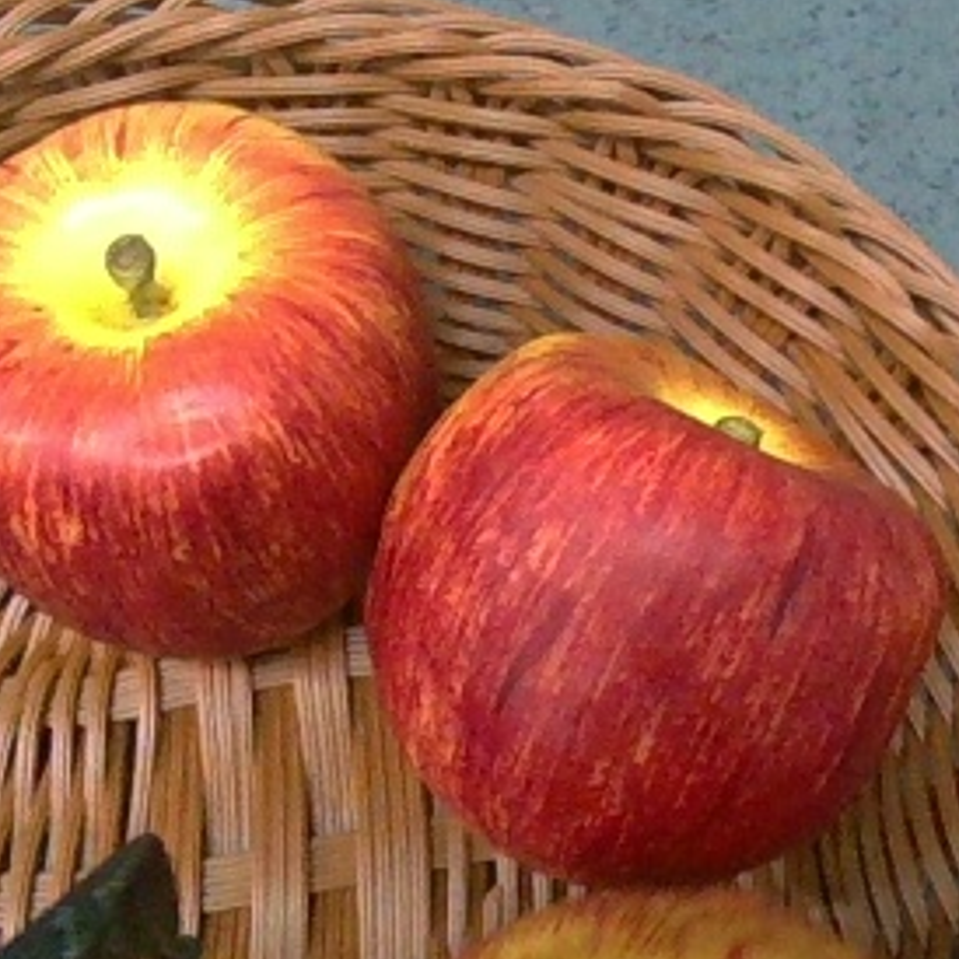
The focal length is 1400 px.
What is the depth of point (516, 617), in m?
0.155
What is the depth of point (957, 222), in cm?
29.2
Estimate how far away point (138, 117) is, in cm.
18.5
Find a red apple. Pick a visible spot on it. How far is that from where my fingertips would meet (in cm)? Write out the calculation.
Where the fingertips would meet: at (695, 857), depth: about 10.2 cm
Red apple: at (166, 358), depth: about 16.7 cm
Ahead = object depth - fingertip depth = 16.7 - 10.2 = 6.5 cm
Right of the fingertips: about -5.7 cm
Down from the fingertips: about -4.6 cm
Straight-line distance = sqrt(ahead^2 + right^2 + down^2) = sqrt(6.5^2 + (-5.7)^2 + (-4.6)^2) = 9.8 cm
